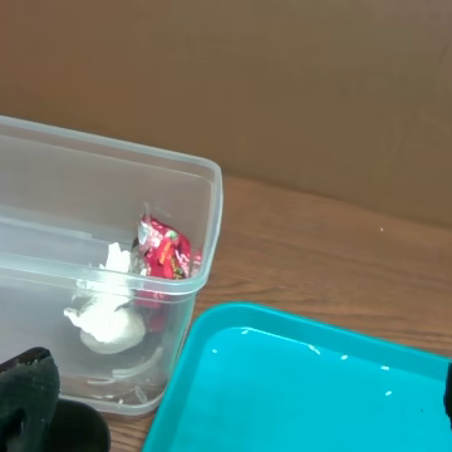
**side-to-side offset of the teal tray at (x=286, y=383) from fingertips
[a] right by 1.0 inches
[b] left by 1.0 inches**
[a]

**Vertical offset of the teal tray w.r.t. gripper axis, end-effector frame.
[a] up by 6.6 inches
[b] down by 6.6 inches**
[b]

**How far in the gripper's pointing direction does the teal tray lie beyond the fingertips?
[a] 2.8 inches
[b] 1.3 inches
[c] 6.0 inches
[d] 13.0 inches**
[c]

